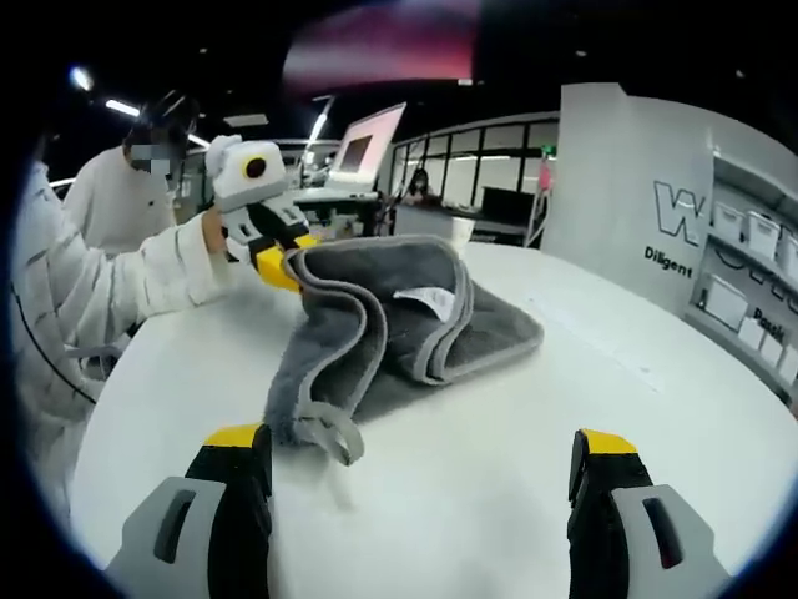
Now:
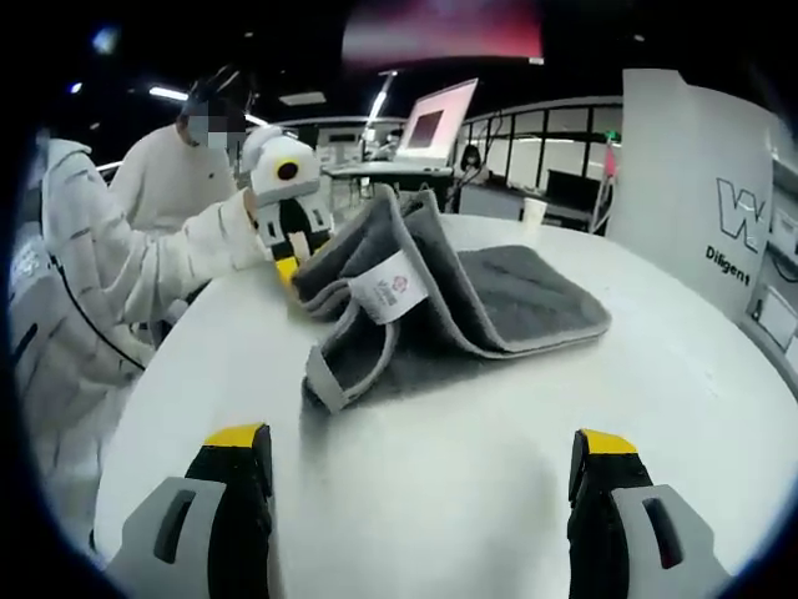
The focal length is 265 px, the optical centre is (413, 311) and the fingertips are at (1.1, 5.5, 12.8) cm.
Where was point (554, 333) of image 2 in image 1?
[486, 355]
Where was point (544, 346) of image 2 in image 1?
[475, 369]
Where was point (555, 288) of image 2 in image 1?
[485, 308]
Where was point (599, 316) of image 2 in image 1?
[530, 331]
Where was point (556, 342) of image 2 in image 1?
[487, 364]
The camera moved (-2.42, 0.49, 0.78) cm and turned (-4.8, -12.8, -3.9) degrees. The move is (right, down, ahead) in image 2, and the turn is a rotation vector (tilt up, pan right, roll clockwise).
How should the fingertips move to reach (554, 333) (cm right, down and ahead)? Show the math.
Same point in image 1: (486, 355)
Lens distortion: too large to triangulate
Depth ≈ 18.9 cm
Right of the camera ≈ 11.1 cm
Down from the camera ≈ 1.8 cm
From the fingertips = (right, down, depth) − fingertips = (11.1, 1.8, 18.9) − (1.1, 5.5, 12.8) = (10.0, -3.7, 6.1) cm
If I closed now, would that point be between the fingertips? no
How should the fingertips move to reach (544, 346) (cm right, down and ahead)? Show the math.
Same point in image 1: (475, 369)
Lens distortion: too large to triangulate
Depth ≈ 18.4 cm
Right of the camera ≈ 10.0 cm
Down from the camera ≈ 2.7 cm
From the fingertips = (right, down, depth) − fingertips = (10.0, 2.7, 18.4) − (1.1, 5.5, 12.8) = (8.9, -2.8, 5.6) cm
If I closed now, would that point be between the fingertips? no
